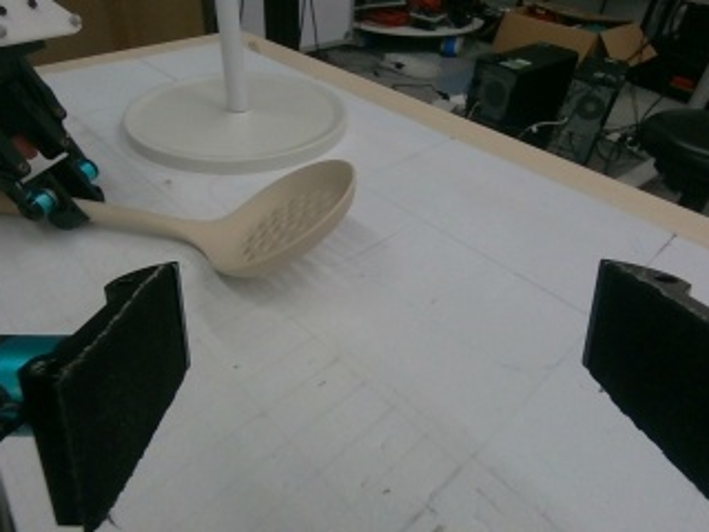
Query: Using depth, how far is point <304, 444> from point <395, 402>?
Result: 0.048 meters
Query: Where along the depth axis is point <504, 453>, counting from the camera?
Result: 0.216 meters
Query: Guess how far point <218, 238> is from the lens.
Result: 0.307 meters
